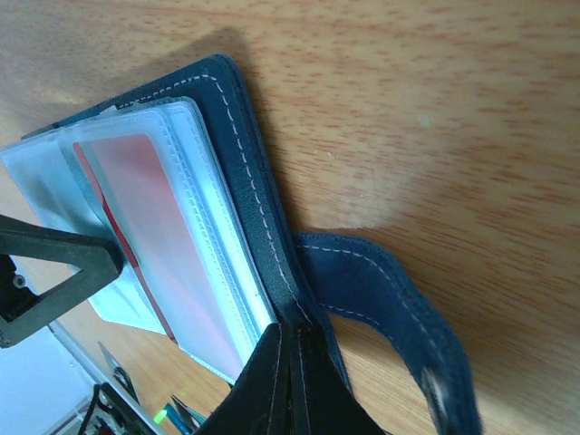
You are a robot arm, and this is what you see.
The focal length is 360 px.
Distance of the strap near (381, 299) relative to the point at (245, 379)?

Estimated: 3.0 centimetres.

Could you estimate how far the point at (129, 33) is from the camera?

That's 8.5 centimetres.

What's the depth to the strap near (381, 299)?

Estimated at 7.0 centimetres.

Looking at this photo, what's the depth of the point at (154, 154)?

Its depth is about 8.5 centimetres.

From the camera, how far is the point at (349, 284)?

The depth is 7.5 centimetres.

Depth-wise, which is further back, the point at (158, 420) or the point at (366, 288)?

That would be the point at (158, 420).

